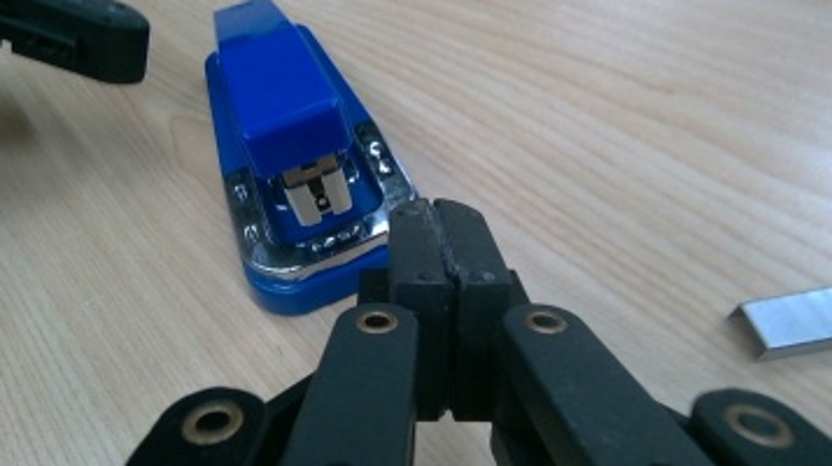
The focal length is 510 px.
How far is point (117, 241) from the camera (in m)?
0.176
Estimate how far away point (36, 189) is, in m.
0.198
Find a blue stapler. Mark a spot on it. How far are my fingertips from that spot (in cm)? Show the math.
Where the fingertips would meet: pixel (430, 245), depth: about 11.2 cm
Blue stapler: pixel (318, 185), depth: about 12.8 cm
Ahead = object depth - fingertip depth = 12.8 - 11.2 = 1.6 cm
Right of the fingertips: about -2.7 cm
Down from the fingertips: about -1.4 cm
Total distance = sqrt(ahead^2 + right^2 + down^2) = sqrt(1.6^2 + (-2.7)^2 + (-1.4)^2) = 3.4 cm
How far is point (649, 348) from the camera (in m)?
0.128
